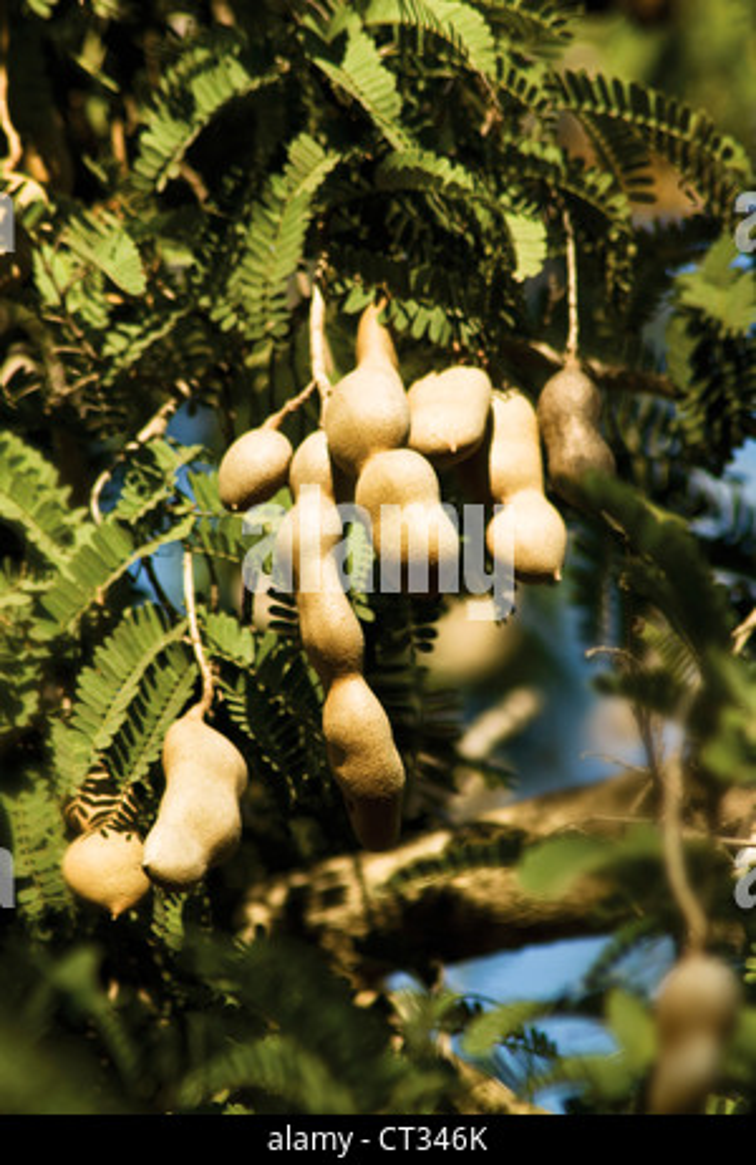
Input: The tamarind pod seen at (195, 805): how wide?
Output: About 29 mm
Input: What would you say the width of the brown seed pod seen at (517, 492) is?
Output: About 25 mm
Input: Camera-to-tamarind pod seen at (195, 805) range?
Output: About 783 mm
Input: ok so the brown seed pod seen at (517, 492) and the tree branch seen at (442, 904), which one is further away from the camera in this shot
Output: The tree branch
